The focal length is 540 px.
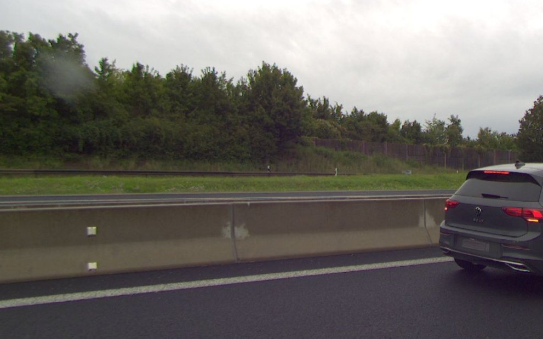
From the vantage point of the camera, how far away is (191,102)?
5491 centimetres

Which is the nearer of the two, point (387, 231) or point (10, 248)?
point (10, 248)

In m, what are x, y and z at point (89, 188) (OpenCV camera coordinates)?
(-7.29, 0.72, 22.85)

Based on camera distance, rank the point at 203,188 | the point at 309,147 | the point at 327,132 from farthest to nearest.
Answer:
the point at 327,132
the point at 309,147
the point at 203,188

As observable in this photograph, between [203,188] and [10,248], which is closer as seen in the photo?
[10,248]

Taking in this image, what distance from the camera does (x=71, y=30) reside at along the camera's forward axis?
164ft

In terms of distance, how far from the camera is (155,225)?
24.0 ft

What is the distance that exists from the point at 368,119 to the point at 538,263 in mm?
68520

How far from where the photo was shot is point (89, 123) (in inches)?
1851

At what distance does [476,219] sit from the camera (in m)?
5.45

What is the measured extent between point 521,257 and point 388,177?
1034 inches

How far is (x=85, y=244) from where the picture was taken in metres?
6.99

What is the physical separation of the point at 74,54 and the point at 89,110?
4868mm

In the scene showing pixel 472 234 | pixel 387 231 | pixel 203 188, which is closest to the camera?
pixel 472 234

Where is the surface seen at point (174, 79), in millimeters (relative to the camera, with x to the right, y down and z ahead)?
(-9422, -8561, 54352)

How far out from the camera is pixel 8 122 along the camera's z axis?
43.6 metres

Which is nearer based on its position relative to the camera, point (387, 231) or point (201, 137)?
point (387, 231)

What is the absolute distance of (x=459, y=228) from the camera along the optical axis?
5.68m

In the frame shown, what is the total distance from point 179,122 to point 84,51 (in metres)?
10.4

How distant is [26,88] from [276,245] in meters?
41.2

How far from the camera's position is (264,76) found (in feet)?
191

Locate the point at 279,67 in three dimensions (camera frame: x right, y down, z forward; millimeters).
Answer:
(986, -10925, 59751)

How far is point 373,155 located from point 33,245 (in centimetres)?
6425
